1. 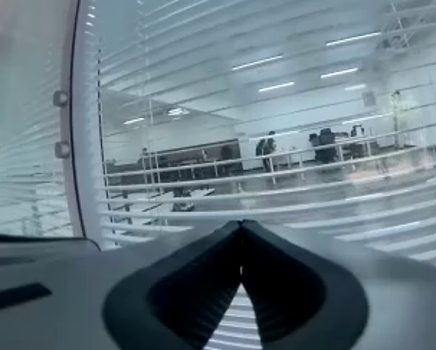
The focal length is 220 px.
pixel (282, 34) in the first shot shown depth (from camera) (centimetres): 20.4
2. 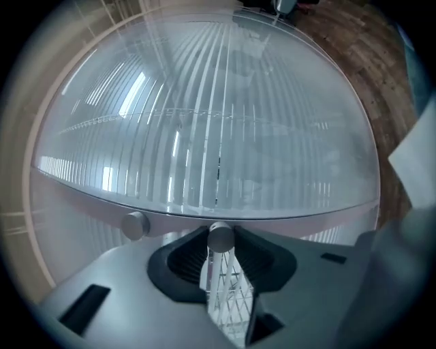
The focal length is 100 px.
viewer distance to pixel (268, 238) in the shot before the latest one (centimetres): 9.2
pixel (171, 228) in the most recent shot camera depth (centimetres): 10.2
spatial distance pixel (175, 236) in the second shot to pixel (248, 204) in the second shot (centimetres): 9.3
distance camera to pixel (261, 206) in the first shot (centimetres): 24.9
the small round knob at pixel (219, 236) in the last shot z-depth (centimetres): 10.4
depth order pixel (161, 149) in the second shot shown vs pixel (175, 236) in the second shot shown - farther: pixel (161, 149) in the second shot shown
